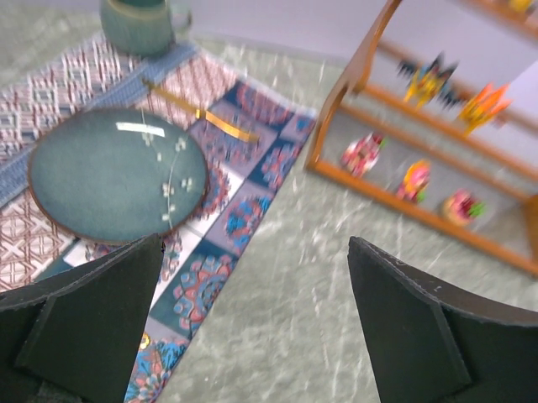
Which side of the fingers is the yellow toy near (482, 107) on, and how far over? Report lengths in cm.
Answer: right: 28.9 centimeters
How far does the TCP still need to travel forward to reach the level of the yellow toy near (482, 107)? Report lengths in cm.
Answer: ~29.8 centimeters
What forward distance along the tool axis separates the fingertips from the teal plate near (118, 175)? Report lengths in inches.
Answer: ~8.6 inches
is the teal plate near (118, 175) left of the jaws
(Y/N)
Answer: Y
